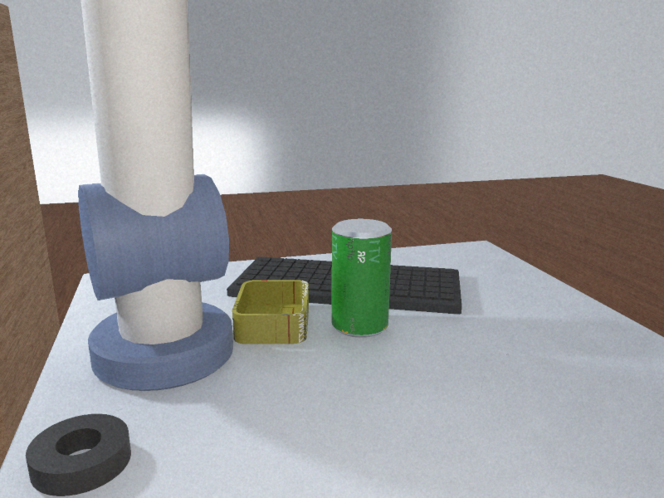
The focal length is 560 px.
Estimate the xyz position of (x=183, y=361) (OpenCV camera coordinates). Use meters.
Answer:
(-0.138, 0.104, 0.519)

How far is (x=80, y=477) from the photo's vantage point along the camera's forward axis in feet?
1.284

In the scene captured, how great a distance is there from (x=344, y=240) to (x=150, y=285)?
0.201 metres

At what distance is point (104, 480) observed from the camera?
0.403 meters

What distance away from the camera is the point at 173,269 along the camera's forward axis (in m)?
0.512

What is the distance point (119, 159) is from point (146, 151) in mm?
24

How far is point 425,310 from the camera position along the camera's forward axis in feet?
2.265

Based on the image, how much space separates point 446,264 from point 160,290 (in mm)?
480

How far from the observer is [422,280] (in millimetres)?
750

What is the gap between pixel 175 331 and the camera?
539 millimetres

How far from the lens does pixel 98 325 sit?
573 millimetres

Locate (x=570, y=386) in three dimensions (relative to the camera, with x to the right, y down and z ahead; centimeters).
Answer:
(22.7, 13.0, 53.1)

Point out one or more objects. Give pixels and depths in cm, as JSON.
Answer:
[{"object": "can", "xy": [361, 276], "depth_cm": 59.9}, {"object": "tray", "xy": [271, 302], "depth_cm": 70.6}]

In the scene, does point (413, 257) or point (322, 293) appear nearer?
point (322, 293)

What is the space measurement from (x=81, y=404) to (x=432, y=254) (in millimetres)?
578

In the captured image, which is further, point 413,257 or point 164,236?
point 413,257

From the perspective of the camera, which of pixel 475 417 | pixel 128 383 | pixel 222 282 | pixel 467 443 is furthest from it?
pixel 222 282

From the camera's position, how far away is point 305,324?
0.614 metres
